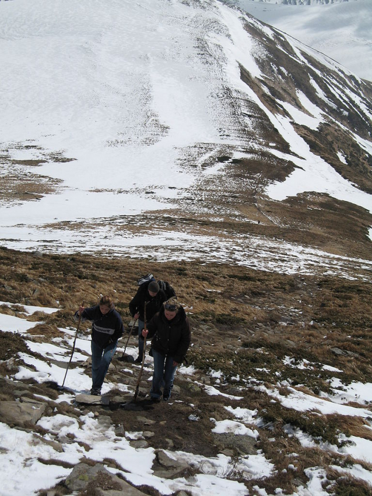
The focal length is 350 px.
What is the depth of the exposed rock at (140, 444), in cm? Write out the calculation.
Endpoints: (129, 444), (148, 443)
True size ≈ 31.4 cm
Size in the image = √((148 - 129)² + (444 - 443)²) = 19 px
Distance = focal length · true size / size in the image = 350 · 31.4 / 19 = 578.4 cm
